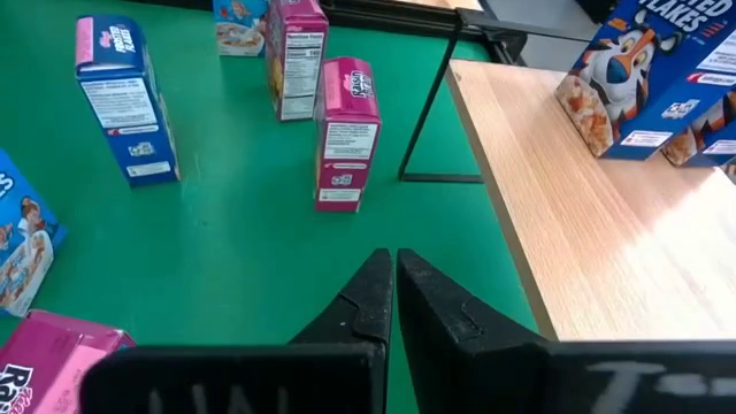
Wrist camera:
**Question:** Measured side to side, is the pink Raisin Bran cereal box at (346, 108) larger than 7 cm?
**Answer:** nope

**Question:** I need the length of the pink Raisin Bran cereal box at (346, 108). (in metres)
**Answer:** approx. 0.137 m

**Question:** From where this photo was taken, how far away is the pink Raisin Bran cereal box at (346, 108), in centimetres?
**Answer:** approx. 27.4 cm

